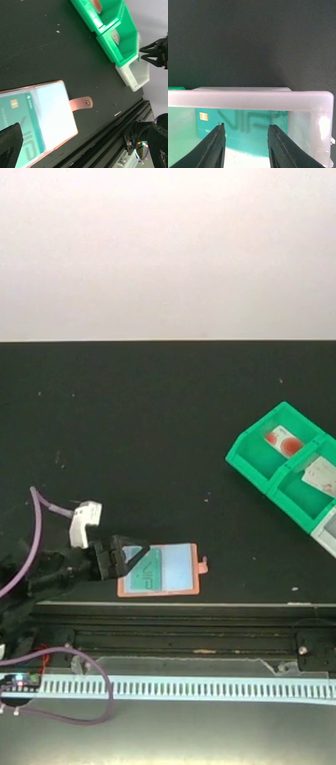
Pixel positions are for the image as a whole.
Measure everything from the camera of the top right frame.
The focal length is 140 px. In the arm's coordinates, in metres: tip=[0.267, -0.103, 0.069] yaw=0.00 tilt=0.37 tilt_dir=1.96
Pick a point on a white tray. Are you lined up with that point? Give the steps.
White tray: at (233, 99)
Spot straight below the gripper: (252, 113)
Error right in the picture ≈ -0.005 m
Error up in the picture ≈ 0.027 m
Picture right, in the arm's axes = (cos(yaw), sin(yaw)) = (cos(0.00), sin(0.00)) = (1.000, 0.000)
Picture up, in the arm's axes = (-sin(yaw), cos(yaw)) = (0.000, 1.000)
Move = error right × picture right + error up × picture up = -0.005 × (1.000, 0.000) + 0.027 × (0.000, 1.000) = (-0.005, 0.027) m
New position = tip + move = (0.267, -0.103) + (-0.005, 0.027) = (0.262, -0.076) m
Distance to move = √((-0.005)² + 0.027²) = 0.027 m
Lined up (within 0.02 m)? 0.027 ≥ 0.02, so no
